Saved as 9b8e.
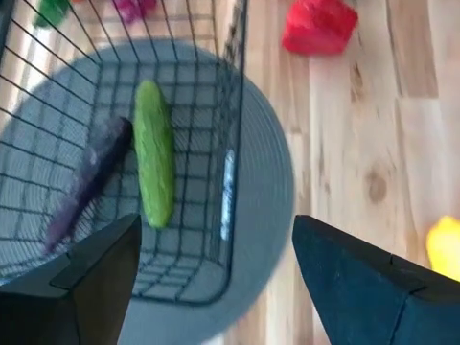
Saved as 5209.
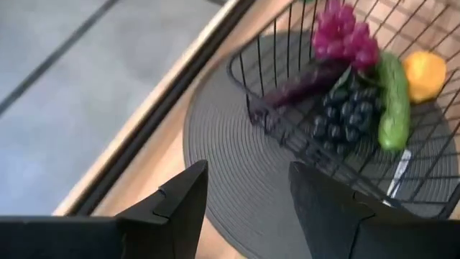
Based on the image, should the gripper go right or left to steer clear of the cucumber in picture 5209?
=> left
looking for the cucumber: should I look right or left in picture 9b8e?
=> left
